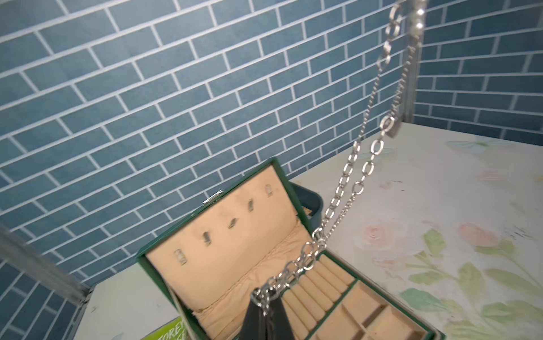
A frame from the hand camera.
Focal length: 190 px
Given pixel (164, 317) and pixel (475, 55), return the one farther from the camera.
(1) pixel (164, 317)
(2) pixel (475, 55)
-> (2)
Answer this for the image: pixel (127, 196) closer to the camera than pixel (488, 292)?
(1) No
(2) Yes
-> (1)
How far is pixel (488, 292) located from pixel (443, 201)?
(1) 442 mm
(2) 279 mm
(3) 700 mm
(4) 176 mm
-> (4)
